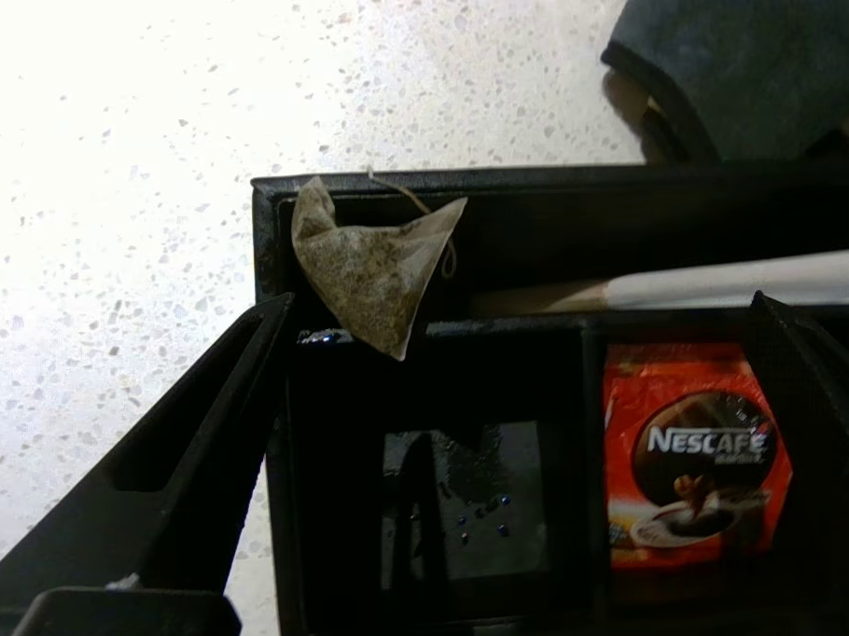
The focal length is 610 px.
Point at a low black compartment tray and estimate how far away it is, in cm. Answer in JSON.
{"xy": [567, 200], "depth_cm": 15.2}
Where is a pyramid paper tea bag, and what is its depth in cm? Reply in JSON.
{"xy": [366, 265], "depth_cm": 13.4}
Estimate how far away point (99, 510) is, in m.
0.072
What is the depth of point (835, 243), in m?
0.159
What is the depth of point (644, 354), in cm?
17.2
